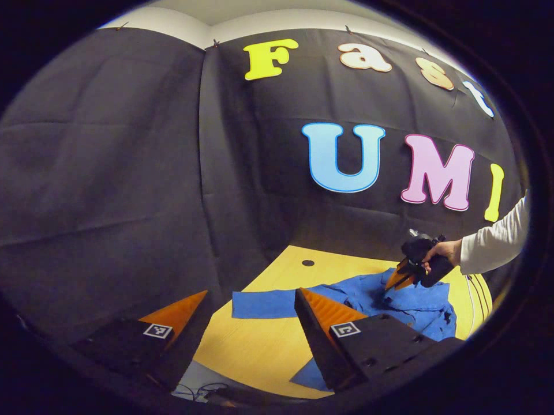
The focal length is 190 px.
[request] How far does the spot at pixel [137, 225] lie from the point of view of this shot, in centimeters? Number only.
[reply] 50.3
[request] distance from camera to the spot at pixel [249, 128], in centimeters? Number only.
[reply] 74.3
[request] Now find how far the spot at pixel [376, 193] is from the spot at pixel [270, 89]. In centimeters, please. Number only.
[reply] 64.2
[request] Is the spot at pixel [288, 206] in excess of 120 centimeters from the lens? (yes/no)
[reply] No
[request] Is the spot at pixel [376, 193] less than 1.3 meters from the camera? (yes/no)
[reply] Yes
